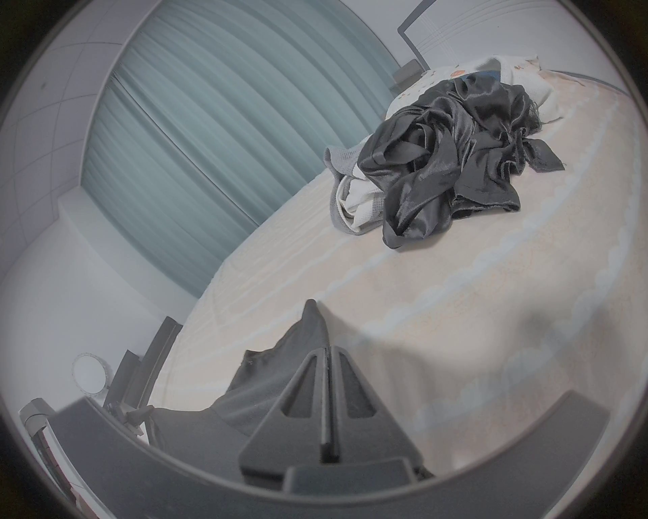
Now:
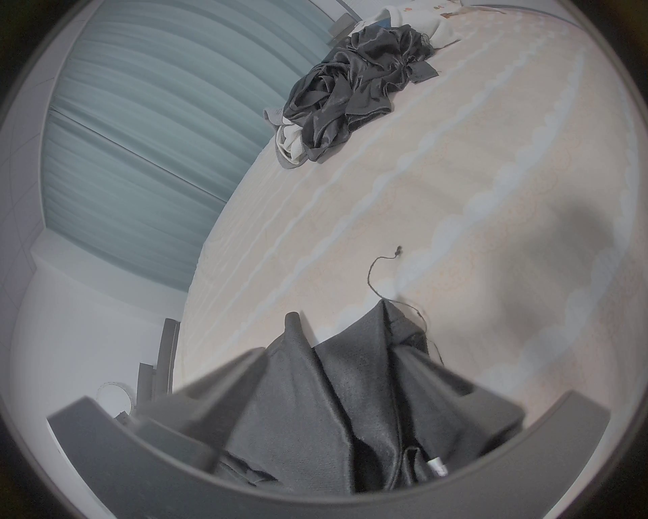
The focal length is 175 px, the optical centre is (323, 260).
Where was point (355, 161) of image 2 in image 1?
[469, 285]
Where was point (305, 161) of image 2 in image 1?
[370, 232]
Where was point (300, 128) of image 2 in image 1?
[378, 190]
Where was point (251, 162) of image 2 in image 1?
[292, 192]
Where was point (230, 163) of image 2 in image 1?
[271, 188]
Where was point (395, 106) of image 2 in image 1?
[521, 203]
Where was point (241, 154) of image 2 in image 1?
[285, 183]
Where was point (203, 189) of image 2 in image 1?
[238, 206]
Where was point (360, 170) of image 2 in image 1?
[481, 313]
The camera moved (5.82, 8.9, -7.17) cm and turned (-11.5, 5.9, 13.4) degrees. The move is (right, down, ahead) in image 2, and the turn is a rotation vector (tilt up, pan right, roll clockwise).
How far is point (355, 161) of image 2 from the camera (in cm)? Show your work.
In image 1: (469, 285)
Lens distortion: too large to triangulate
Depth ≈ 18.7 cm
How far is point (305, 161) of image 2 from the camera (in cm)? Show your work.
In image 1: (370, 232)
Lens distortion: too large to triangulate
Depth ≈ 29.5 cm
